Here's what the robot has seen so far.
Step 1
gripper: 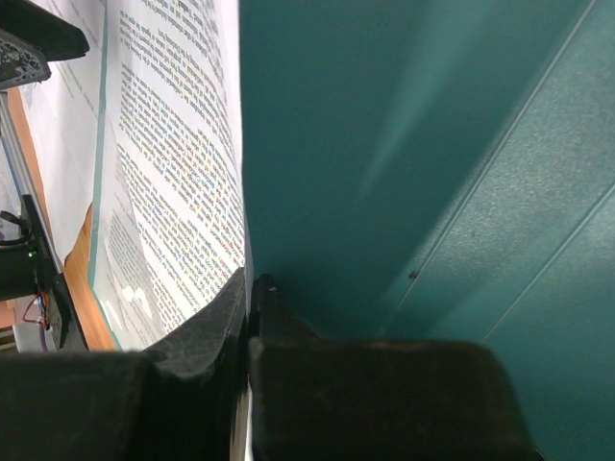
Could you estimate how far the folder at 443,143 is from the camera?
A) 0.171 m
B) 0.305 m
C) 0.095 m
C
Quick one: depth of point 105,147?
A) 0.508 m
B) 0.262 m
B
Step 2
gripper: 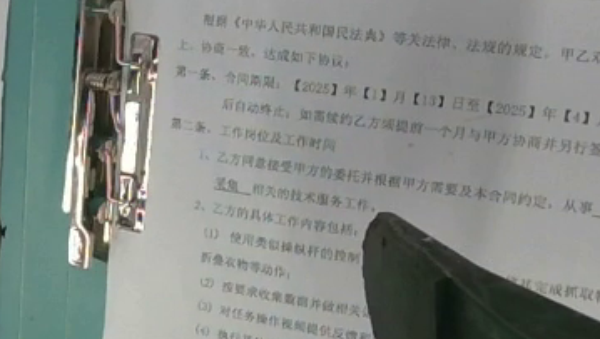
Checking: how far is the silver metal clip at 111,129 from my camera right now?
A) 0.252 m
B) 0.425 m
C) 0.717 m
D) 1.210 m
A
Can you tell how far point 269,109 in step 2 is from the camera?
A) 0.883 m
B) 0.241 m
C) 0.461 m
B
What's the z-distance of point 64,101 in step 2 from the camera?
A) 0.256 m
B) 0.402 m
A
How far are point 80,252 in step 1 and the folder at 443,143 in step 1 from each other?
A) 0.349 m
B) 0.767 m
A
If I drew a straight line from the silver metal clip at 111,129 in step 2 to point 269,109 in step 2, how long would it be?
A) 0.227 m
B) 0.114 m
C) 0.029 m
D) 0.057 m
D
